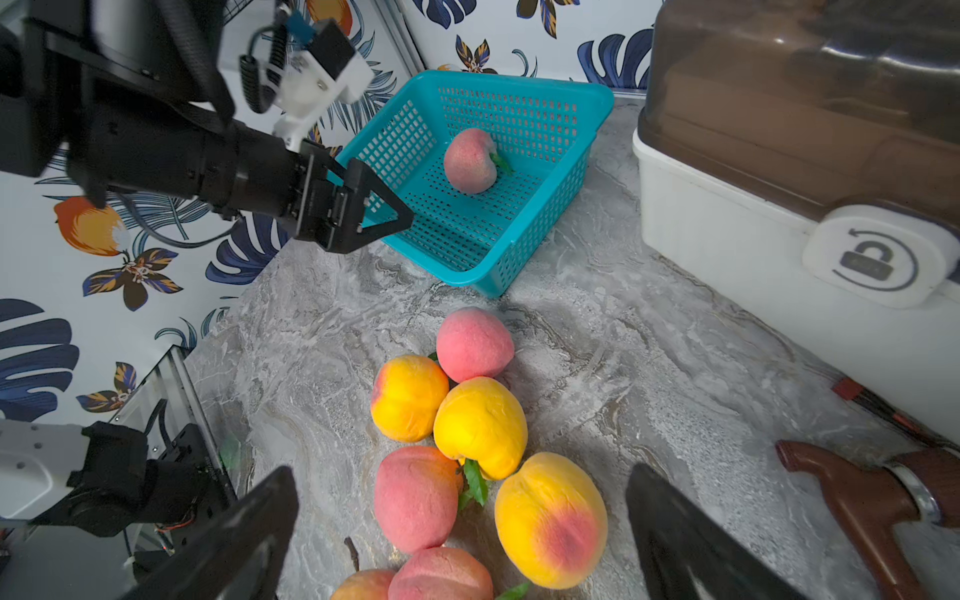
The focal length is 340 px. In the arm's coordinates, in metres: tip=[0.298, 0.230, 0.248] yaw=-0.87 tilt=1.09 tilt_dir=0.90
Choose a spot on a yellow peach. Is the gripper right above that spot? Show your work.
Yellow peach: at (548, 511)
Where the gripper would land: (553, 515)
Error right in the picture ≈ -0.003 m
Error up in the picture ≈ 0.003 m
Picture right, in the arm's axes = (cos(yaw), sin(yaw)) = (cos(-0.87), sin(-0.87)) = (0.645, -0.764)
Picture up, in the arm's axes = (-sin(yaw), cos(yaw)) = (0.764, 0.645)
Move = error right · picture right + error up · picture up = -0.003 · (0.645, -0.764) + 0.003 · (0.764, 0.645) = (0.000, 0.004) m
Goal = tip + move = (0.298, 0.230) + (0.000, 0.004) = (0.298, 0.234) m
Distance to move = √(0.000² + 0.004²) = 0.004 m
Lined up (within 0.02 m)? 0.004 < 0.02, so yes
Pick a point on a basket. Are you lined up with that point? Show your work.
Basket: at (471, 238)
Where the gripper would land: (553, 515)
Error right in the picture ≈ -0.080 m
Error up in the picture ≈ 0.310 m
Picture right, in the arm's axes = (cos(yaw), sin(yaw)) = (cos(-0.87), sin(-0.87)) = (0.645, -0.764)
Picture up, in the arm's axes = (-sin(yaw), cos(yaw)) = (0.764, 0.645)
Move = error right · picture right + error up · picture up = -0.080 · (0.645, -0.764) + 0.310 · (0.764, 0.645) = (0.185, 0.261) m
Goal = tip + move = (0.298, 0.230) + (0.185, 0.261) = (0.483, 0.491) m
Distance to move = √(0.185² + 0.261²) = 0.320 m
Lined up (within 0.02 m)? 0.320 ≥ 0.02, so no
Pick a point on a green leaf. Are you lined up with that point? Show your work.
Green leaf: at (471, 467)
Where the gripper would land: (553, 515)
Error right in the picture ≈ -0.064 m
Error up in the picture ≈ 0.032 m
Picture right, in the arm's axes = (cos(yaw), sin(yaw)) = (cos(-0.87), sin(-0.87)) = (0.645, -0.764)
Picture up, in the arm's axes = (-sin(yaw), cos(yaw)) = (0.764, 0.645)
Move = error right · picture right + error up · picture up = -0.064 · (0.645, -0.764) + 0.032 · (0.764, 0.645) = (-0.017, 0.070) m
Goal = tip + move = (0.298, 0.230) + (-0.017, 0.070) = (0.281, 0.300) m
Distance to move = √((-0.017)² + 0.070²) = 0.072 m
Lined up (within 0.02 m)? 0.072 ≥ 0.02, so no
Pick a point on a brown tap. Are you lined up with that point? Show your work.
Brown tap: at (861, 496)
Where the gripper would land: (553, 515)
Error right in the picture ≈ 0.185 m
Error up in the picture ≈ 0.010 m
Picture right, in the arm's axes = (cos(yaw), sin(yaw)) = (cos(-0.87), sin(-0.87)) = (0.645, -0.764)
Picture up, in the arm's axes = (-sin(yaw), cos(yaw)) = (0.764, 0.645)
Move = error right · picture right + error up · picture up = 0.185 · (0.645, -0.764) + 0.010 · (0.764, 0.645) = (0.127, -0.135) m
Goal = tip + move = (0.298, 0.230) + (0.127, -0.135) = (0.425, 0.095) m
Distance to move = √(0.127² + (-0.135)²) = 0.185 m
Lined up (within 0.02 m)? 0.185 ≥ 0.02, so no
